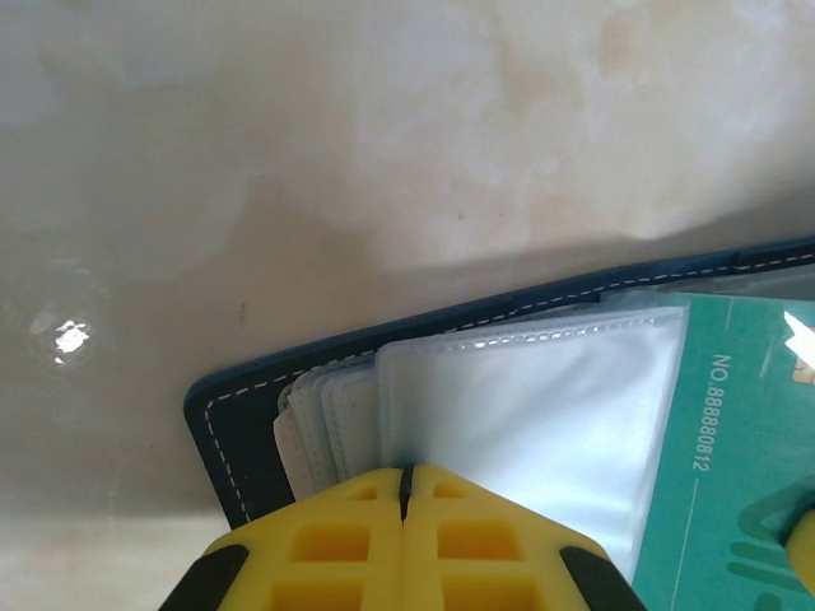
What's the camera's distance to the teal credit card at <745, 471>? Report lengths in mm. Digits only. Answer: 92
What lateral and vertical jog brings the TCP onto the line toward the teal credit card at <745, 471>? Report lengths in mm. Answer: right by 64; up by 5
